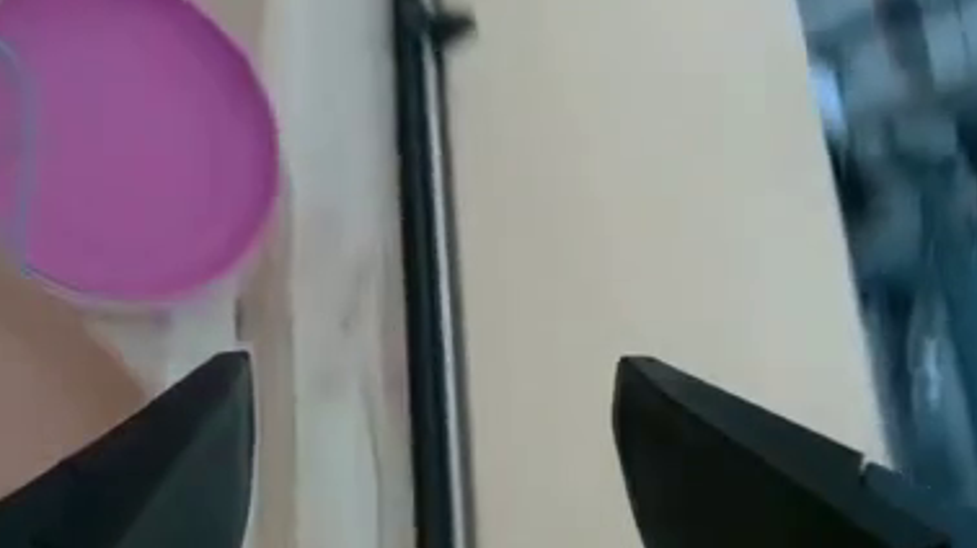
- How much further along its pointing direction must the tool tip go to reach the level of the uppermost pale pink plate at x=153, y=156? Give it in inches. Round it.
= 15
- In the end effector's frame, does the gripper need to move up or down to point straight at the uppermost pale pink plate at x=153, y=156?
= down
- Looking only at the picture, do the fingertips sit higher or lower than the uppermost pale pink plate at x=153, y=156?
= lower
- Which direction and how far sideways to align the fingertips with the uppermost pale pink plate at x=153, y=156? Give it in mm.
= left by 137
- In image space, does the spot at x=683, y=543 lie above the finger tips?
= no
